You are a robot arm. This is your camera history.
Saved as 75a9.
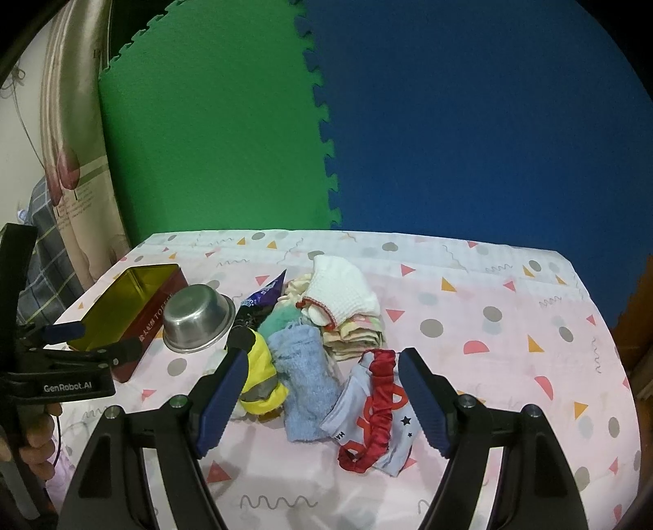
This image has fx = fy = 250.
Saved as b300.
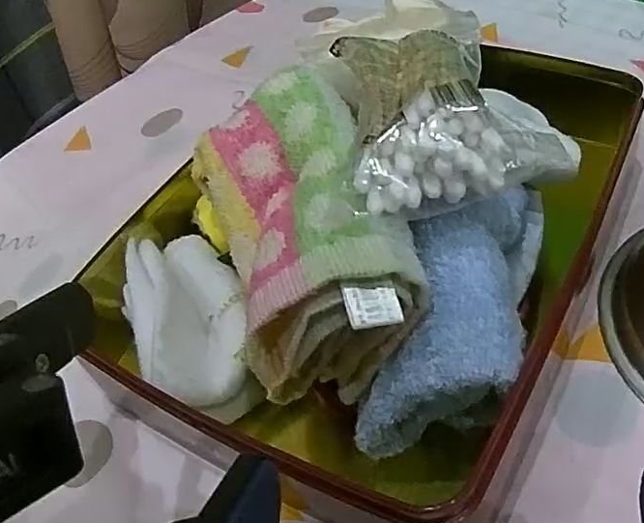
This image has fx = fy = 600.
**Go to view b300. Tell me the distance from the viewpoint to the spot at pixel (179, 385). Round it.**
The spot at pixel (179, 385) sits about 8 inches away.

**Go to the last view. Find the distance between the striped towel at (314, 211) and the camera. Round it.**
Depth: 7 inches.

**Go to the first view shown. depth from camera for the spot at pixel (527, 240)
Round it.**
16 inches from the camera.

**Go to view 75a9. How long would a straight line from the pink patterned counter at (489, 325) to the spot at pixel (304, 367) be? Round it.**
10 inches or so.

